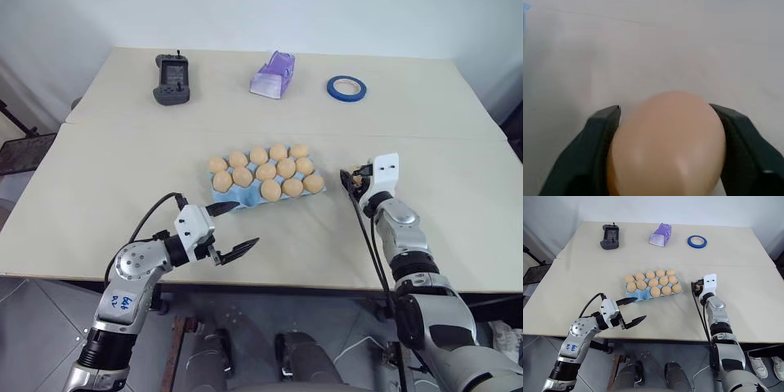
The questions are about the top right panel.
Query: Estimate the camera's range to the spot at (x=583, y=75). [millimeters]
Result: 150 mm
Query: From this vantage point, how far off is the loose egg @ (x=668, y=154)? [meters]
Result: 0.060 m
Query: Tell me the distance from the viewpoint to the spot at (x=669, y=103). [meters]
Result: 0.076 m
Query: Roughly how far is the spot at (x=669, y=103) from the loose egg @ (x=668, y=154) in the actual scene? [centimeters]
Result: 2.2 cm
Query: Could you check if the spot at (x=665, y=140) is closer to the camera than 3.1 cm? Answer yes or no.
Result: no
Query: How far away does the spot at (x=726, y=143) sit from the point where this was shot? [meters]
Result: 0.072 m
